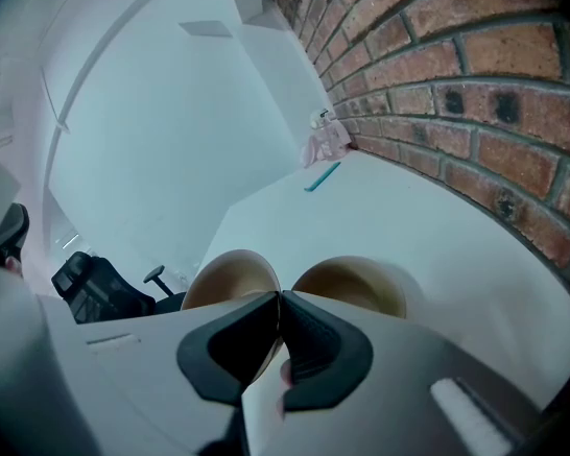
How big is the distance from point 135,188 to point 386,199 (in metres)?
1.330

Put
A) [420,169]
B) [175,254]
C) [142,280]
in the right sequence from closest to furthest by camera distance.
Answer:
[420,169], [175,254], [142,280]

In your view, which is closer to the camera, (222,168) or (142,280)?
(222,168)

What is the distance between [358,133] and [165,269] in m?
1.723

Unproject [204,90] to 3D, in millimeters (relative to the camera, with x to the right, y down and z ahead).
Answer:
(-389, -654, 539)

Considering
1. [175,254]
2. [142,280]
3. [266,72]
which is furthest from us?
[142,280]

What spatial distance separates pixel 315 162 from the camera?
616mm

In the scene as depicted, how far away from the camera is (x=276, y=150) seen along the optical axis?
73.3cm

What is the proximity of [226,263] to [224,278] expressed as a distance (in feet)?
0.053

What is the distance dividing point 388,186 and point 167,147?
101.6 cm

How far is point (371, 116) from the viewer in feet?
1.046

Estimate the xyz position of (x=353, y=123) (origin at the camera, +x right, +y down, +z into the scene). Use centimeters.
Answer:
(22.7, -33.8, 42.8)

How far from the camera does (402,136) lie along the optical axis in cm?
25.3

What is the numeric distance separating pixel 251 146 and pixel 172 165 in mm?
478

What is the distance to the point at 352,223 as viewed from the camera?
271mm

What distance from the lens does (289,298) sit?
9.5 centimetres

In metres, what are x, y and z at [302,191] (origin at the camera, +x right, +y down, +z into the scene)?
(0.053, -0.111, 0.468)

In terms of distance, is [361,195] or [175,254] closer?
[361,195]

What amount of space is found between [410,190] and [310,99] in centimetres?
51.9

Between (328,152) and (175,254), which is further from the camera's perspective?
(175,254)

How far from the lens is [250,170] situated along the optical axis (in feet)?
2.589

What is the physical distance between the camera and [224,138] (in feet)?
2.249

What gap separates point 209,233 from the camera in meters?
1.025
